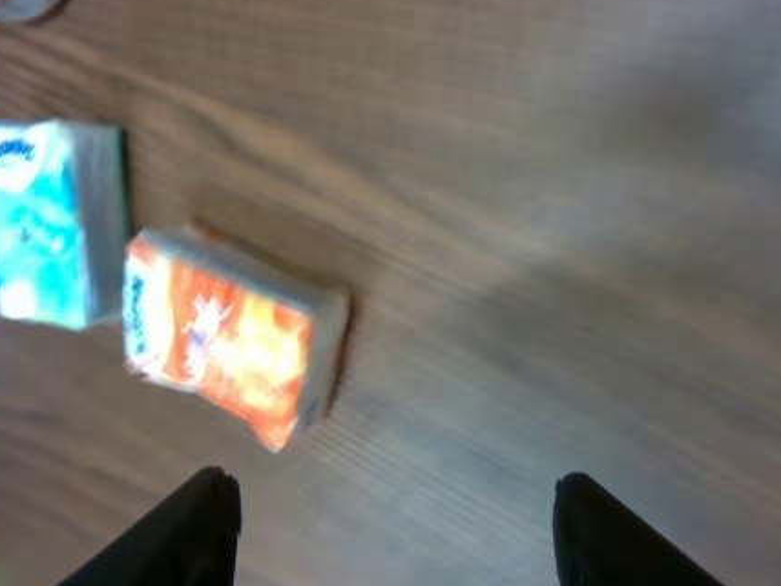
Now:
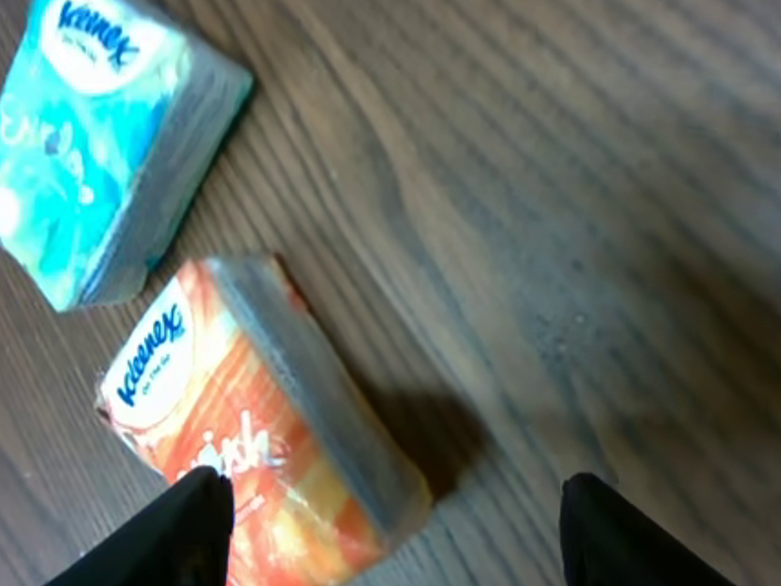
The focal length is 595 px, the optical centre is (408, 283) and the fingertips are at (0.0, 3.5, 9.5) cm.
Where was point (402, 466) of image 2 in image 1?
[316, 282]
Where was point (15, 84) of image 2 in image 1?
out of view
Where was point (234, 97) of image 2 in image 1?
[112, 145]
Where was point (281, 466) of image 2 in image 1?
[229, 314]
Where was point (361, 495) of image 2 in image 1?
[282, 300]
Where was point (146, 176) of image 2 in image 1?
[83, 215]
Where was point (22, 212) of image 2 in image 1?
[34, 289]
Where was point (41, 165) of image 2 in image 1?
[26, 252]
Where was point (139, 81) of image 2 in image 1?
[46, 160]
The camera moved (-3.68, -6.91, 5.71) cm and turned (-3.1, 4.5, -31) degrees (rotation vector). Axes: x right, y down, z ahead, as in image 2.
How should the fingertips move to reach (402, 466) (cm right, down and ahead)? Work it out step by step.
In image 1: (316, 282)
Lens distortion: small
With the camera's turn undone = (316, 282) rotated by (3.1, -4.5, 31) degrees = (292, 190)
Disparity in y = 190 - 466 = -276 px
Pixels from centre = 190 - 283 = -93 px
Depth = (focal length * move down - pixels from centre * move ahead) / disparity = (595 * (-6.91) - (-93) * 5.71) / (-276) = (-4111.45 - (-531.03)) / (-276) = -3580.42 / (-276) = 13.0 cm
Right of the camera = (x - centre x) * depth / focal length = (402 - 408) * 13.0 / 595 = -0.1 cm
Down from the camera = (y - centre y) * depth / focal length = (466 - 283) * 13.0 / 595 = 4.0 cm
Offset = (right, down, depth) - fingertips = (-0.1, 4.0, 13.0) - (0.0, 3.5, 9.5) = (-0.1, 0.5, 3.5) cm
If I closed now, would that point be between the fingertips? no
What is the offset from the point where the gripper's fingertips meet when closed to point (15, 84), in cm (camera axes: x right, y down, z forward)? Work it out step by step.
In image 1: out of view, so can't triangulate
Depth by eye ~ 14.7 cm
Right of the camera ~ -9.9 cm
Down from the camera ~ -5.0 cm
Offset = (right, down, depth) - fingertips = (-9.9, -5.0, 14.7) - (0.0, 3.5, 9.5) = (-9.9, -8.5, 5.2) cm
If I closed now, would that point be between the fingertips? no
